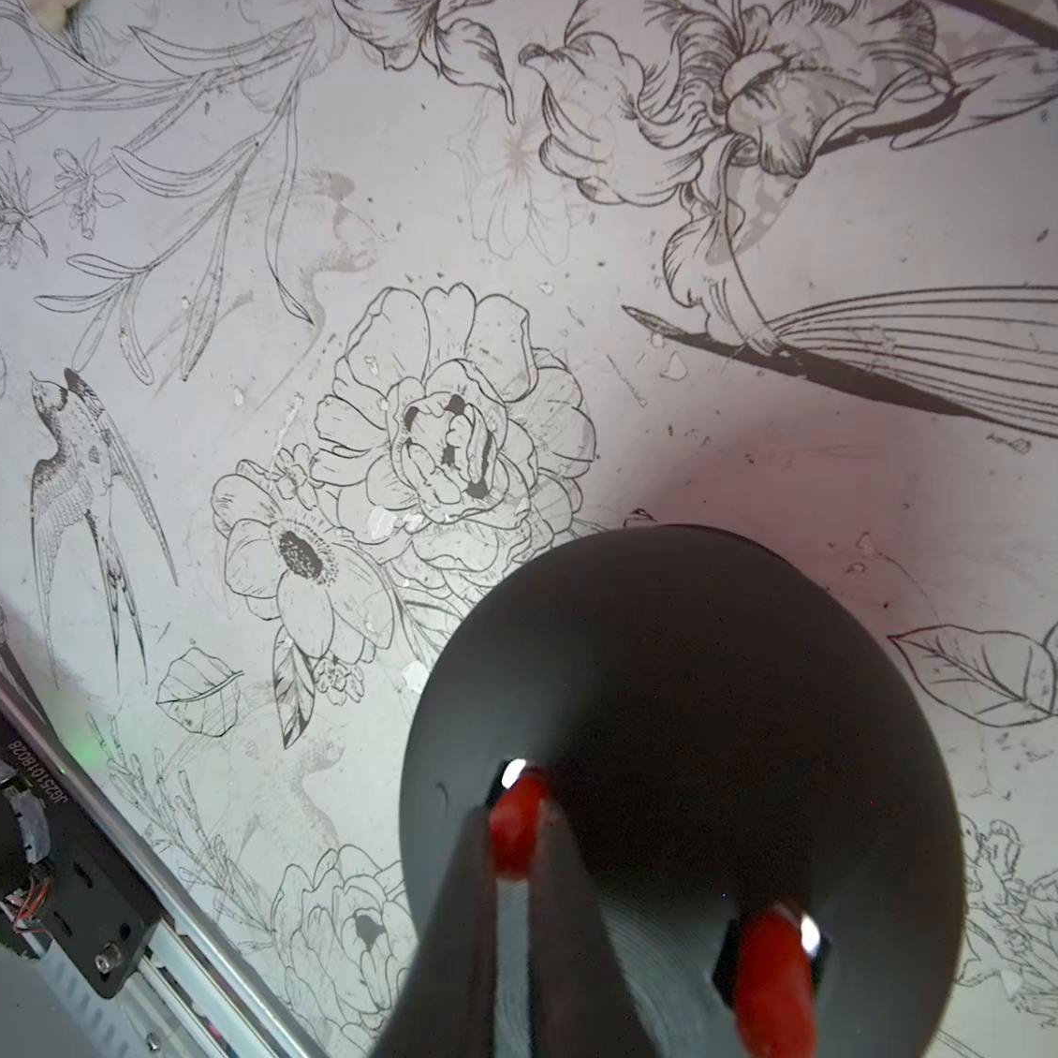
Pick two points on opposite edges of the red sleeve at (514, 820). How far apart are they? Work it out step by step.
Real size ≈ 1.7 cm
Endpoints: (502, 875), (527, 769)
Apparent size = sqrt((527 - 502)^2 + (875 - 769)^2) = 109 px
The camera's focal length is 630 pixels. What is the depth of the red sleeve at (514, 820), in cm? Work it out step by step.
Depth = focal length * real size / apparent size = 630 * 1.7 / 109 = 9.8 cm
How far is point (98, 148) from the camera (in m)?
0.269
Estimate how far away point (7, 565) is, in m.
0.335
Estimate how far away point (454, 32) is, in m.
0.205
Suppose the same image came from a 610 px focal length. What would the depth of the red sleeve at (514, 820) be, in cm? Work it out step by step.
Depth = focal length * real size / apparent size = 610 * 1.7 / 109 = 9.5 cm
